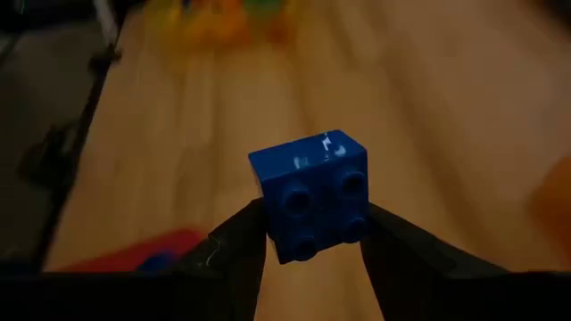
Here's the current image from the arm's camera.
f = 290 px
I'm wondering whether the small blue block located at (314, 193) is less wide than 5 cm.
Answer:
Yes
